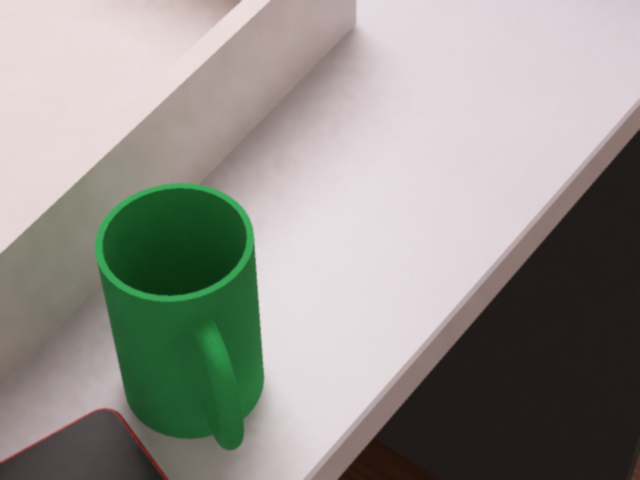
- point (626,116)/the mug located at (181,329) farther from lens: point (626,116)
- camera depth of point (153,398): 57.8 cm
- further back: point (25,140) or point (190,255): point (25,140)
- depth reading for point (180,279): 61.0 cm
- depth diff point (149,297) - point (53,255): -8.6 cm
